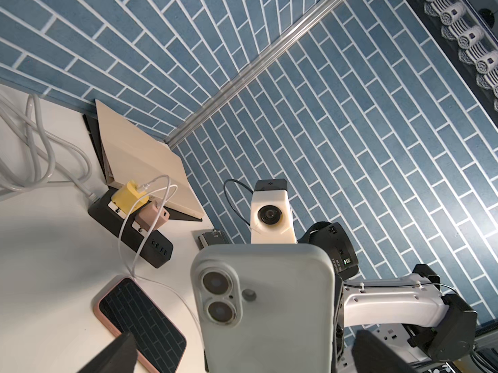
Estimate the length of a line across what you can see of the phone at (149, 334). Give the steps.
Actual size: about 15.1 cm
Edge pixels: (108, 291), (178, 364)
Size in pixels = sqrt((178 - 108)^2 + (364 - 291)^2) = 101 px
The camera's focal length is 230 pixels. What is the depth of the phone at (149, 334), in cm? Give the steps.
Depth = focal length * actual size / size in pixels = 230 * 15.1 / 101 = 34.4 cm
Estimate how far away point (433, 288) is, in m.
0.345
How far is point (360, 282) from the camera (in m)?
0.351
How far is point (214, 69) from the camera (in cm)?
68.6
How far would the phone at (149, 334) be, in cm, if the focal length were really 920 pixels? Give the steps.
Depth = focal length * actual size / size in pixels = 920 * 15.1 / 101 = 137.5 cm
